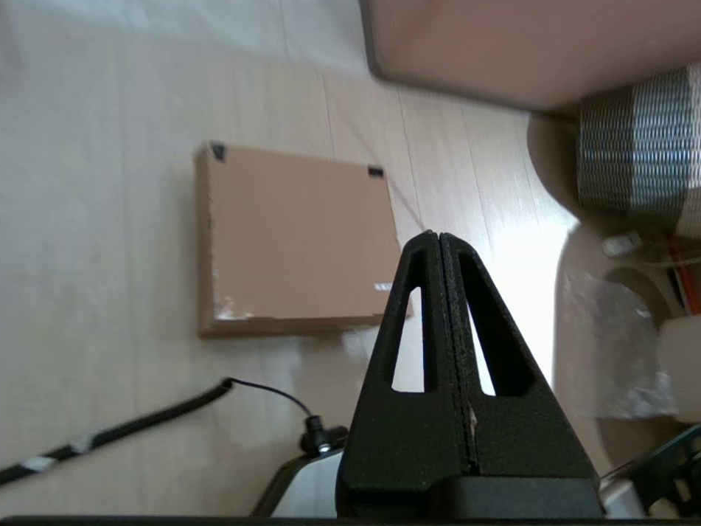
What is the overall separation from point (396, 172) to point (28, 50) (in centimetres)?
74.4

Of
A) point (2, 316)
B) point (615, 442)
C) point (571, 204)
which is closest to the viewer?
point (2, 316)

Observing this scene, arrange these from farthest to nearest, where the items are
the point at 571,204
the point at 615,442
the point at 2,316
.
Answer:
1. the point at 571,204
2. the point at 615,442
3. the point at 2,316

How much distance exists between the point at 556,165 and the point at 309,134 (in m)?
0.782

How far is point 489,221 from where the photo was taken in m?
1.231

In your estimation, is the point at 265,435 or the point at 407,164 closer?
the point at 265,435

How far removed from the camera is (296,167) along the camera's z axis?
89.9 cm

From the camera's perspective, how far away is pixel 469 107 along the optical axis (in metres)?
1.336

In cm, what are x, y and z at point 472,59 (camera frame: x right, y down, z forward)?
(29.0, -48.6, 112.3)

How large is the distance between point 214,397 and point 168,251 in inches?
10.76

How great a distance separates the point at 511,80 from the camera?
120.5 cm

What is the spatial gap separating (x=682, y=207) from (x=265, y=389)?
1.132 meters

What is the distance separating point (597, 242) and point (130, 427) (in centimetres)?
127.3

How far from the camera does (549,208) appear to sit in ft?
4.387

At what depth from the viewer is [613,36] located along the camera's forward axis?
1088mm

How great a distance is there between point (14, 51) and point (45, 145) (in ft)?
0.610

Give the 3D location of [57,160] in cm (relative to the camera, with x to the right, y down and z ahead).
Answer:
(-50.2, -17.6, 87.2)

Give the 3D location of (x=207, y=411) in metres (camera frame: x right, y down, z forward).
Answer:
(-0.239, 0.250, 0.827)

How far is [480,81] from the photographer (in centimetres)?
120.2

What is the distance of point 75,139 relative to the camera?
35.19 inches

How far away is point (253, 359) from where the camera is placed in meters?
0.887

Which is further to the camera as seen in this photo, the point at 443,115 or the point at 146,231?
the point at 443,115

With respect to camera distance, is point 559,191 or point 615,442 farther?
point 559,191
